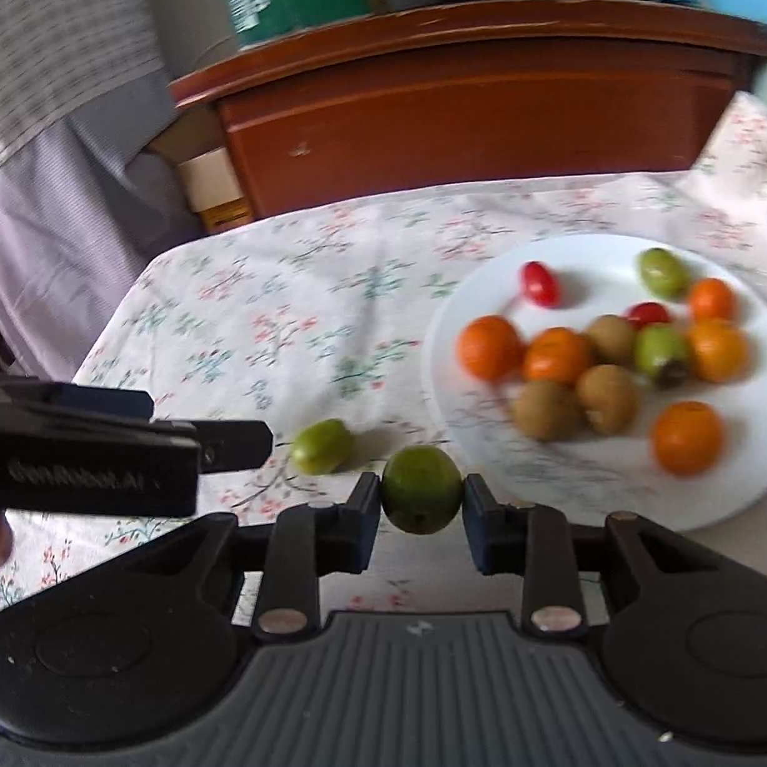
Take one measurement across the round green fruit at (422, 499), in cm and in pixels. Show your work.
Actual size ≈ 2.7 cm
Edge pixels: (422, 445), (422, 534)
Size in the image = 534 − 445 = 89 px
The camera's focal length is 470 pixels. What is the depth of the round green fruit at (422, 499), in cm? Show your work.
Distance = focal length × actual size / size in the image = 470 × 2.7 / 89 = 14.3 cm
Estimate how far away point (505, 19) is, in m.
0.248
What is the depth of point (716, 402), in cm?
19.7
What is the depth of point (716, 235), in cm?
29.1
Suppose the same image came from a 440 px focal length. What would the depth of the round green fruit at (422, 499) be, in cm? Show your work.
Distance = focal length × actual size / size in the image = 440 × 2.7 / 89 = 13.3 cm
